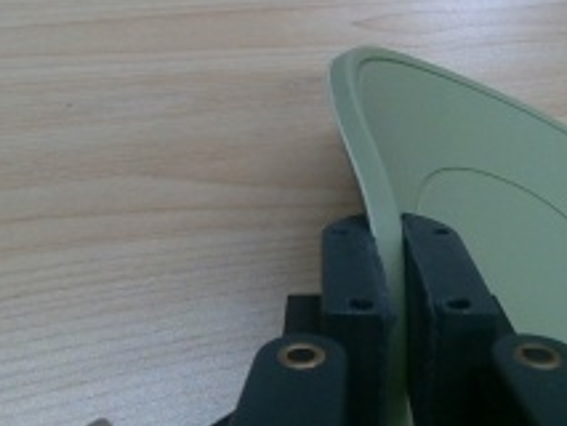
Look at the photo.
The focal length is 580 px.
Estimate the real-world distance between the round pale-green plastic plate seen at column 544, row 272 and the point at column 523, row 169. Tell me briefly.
Just about 35 millimeters.
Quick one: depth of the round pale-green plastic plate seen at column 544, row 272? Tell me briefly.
Depth: 168 millimeters.
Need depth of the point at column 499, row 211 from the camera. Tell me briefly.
Estimated at 174 millimeters.
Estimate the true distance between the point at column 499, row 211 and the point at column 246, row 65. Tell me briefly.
Approximately 99 millimeters.
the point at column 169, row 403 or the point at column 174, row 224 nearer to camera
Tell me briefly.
The closer one is the point at column 169, row 403.
